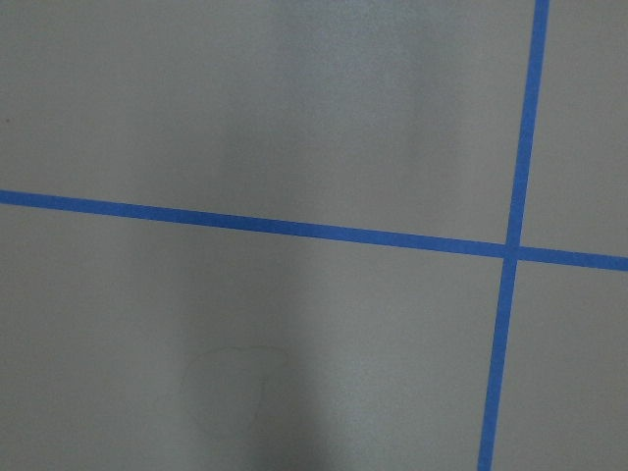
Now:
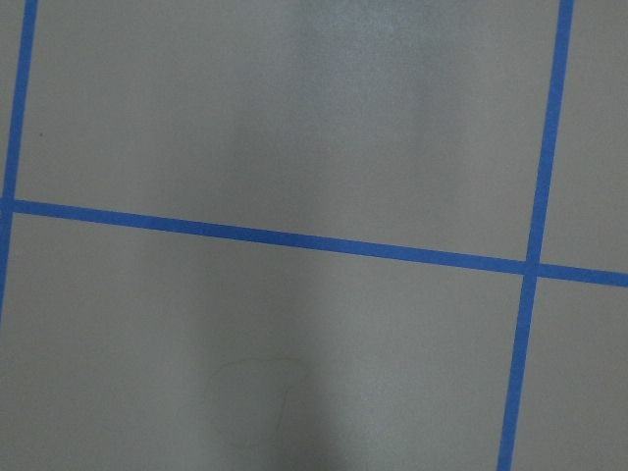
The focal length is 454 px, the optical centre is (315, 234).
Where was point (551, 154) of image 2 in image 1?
[530, 136]
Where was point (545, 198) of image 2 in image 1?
[524, 181]
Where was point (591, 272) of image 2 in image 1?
[570, 254]
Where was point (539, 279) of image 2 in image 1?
[519, 262]
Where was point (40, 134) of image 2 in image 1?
[7, 120]
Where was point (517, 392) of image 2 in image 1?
[498, 376]
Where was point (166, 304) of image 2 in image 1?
[141, 294]
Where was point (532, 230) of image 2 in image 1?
[511, 213]
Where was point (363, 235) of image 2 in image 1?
[342, 220]
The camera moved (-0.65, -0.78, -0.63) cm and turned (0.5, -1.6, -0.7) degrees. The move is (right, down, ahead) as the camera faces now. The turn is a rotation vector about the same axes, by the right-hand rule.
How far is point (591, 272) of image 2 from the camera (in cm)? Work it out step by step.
Same point in image 1: (570, 254)
Lens distortion: small
Without the rotation = (570, 254) rotated by (-0.5, 1.6, 0.7) degrees = (587, 262)
Shift in y = 262 - 272 = -10 px
Pixels from centre = 262 - 234 = 28 px
Depth = (focal length * move down - pixels from centre * move ahead) / shift = (454 * (-0.78) - 28 * (-0.63)) / (-10) = (-354.12 - (-17.64)) / (-10) = -336.48 / (-10) = 33.6 cm
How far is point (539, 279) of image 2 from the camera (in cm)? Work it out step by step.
Same point in image 1: (519, 262)
Lens distortion: small
Without the rotation = (519, 262) rotated by (-0.5, 1.6, 0.7) degrees = (534, 269)
Shift in y = 269 - 279 = -10 px
Pixels from centre = 269 - 234 = 35 px
Depth = (focal length * move down - pixels from centre * move ahead) / shift = (454 * (-0.78) - 35 * (-0.63)) / (-10) = (-354.12 - (-22.05)) / (-10) = -332.07 / (-10) = 33.2 cm
